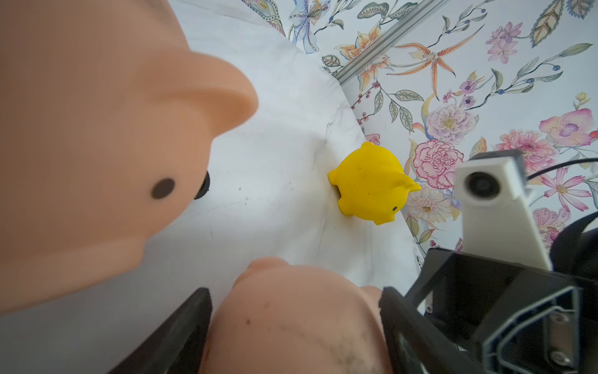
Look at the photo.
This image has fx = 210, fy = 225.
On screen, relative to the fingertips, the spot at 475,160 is higher.
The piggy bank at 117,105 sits 9.2cm from the gripper's fingertips.
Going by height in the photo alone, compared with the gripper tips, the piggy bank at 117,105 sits higher.
